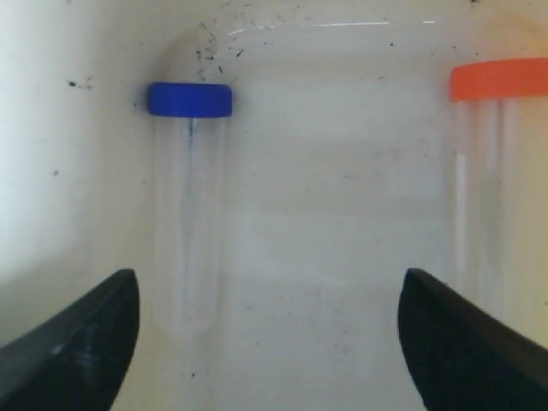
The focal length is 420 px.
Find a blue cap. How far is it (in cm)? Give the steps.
Pixel: (191, 100)
Edges: (148, 99), (231, 101)
Size in pixels = √((231 - 148)² + (101 - 99)²) = 83 px
Real size ≈ 3.5 cm
Depth = focal length · real size / size in pixels = 420 · 3.5 / 83 = 17.7 cm
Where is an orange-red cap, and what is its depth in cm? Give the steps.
Pixel: (516, 77)
Edges: (498, 61), (500, 98)
Size in pixels = √((500 - 498)² + (98 - 61)²) = 37 px
Real size ≈ 1.3 cm
Depth = focal length · real size / size in pixels = 420 · 1.3 / 37 = 14.8 cm
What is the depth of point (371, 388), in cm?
19.5
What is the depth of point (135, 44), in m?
0.164
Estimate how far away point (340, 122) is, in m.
0.188
